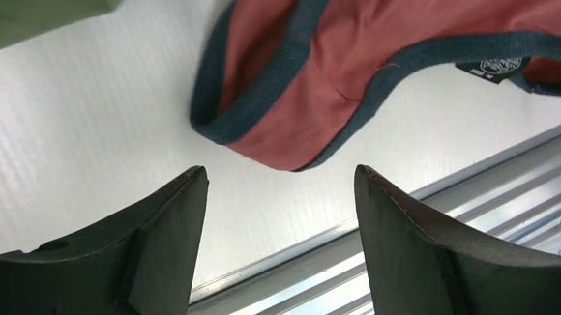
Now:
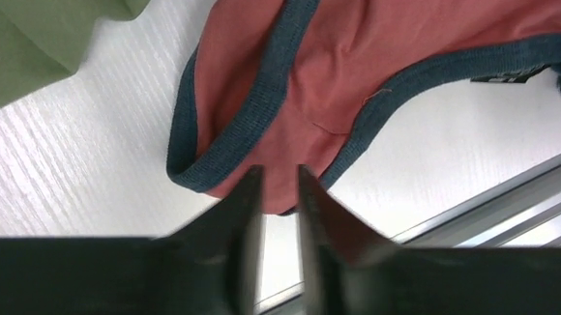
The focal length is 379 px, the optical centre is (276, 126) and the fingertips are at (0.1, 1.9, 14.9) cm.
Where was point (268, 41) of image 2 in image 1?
[297, 4]
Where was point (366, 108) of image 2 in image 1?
[375, 78]
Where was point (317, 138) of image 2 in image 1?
[334, 100]
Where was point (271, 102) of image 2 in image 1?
[296, 60]
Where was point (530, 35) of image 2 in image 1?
[519, 29]
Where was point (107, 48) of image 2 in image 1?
out of view
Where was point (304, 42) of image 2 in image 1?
[327, 10]
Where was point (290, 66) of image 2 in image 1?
[314, 29]
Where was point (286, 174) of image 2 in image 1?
[304, 130]
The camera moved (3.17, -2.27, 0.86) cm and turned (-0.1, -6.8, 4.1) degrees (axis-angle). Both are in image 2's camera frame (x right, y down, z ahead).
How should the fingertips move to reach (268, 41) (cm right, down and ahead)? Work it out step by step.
Same point in image 1: (297, 4)
Lens distortion: small
With the camera's turn undone = (297, 4) rotated by (0.1, 6.8, -4.1) degrees = (334, -1)
Parallax in x = 334 - 268 = 66 px
Pixels from centre = 334 - 276 = 58 px
Depth = (focal length · move right - pixels from centre · move ahead) / parallax = (379 · 3.17 - 58 · 0.86) / 66 = (1201.43 - 49.88) / 66 = 1151.55 / 66 = 17.4 cm
Right of the camera = (x - centre x) · depth / focal length = (268 - 276) · 17.4 / 379 = -0.4 cm
Down from the camera = (y - centre y) · depth / focal length = (41 - 126) · 17.4 / 379 = -3.9 cm
Offset = (right, down, depth) - fingertips = (-0.4, -3.9, 17.4) - (0.1, 1.9, 14.9) = (-0.5, -5.8, 2.5) cm
Between the fingers? no
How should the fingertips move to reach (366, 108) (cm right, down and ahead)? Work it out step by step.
Same point in image 1: (375, 78)
Lens distortion: small
With the camera's turn undone = (375, 78) rotated by (0.1, 6.8, -4.1) degrees = (421, 67)
Parallax in x = 421 - 366 = 55 px
Pixels from centre = 421 - 276 = 145 px
Depth = (focal length · move right - pixels from centre · move ahead) / parallax = (379 · 3.17 - 145 · 0.86) / 55 = (1201.43 - 124.7) / 55 = 1076.73 / 55 = 19.6 cm
Right of the camera = (x - centre x) · depth / focal length = (366 - 276) · 19.6 / 379 = 4.7 cm
Down from the camera = (y - centre y) · depth / focal length = (108 - 126) · 19.6 / 379 = -0.9 cm
Offset = (right, down, depth) - fingertips = (4.7, -0.9, 19.6) - (0.1, 1.9, 14.9) = (4.6, -2.8, 4.7) cm
Between the fingers? no
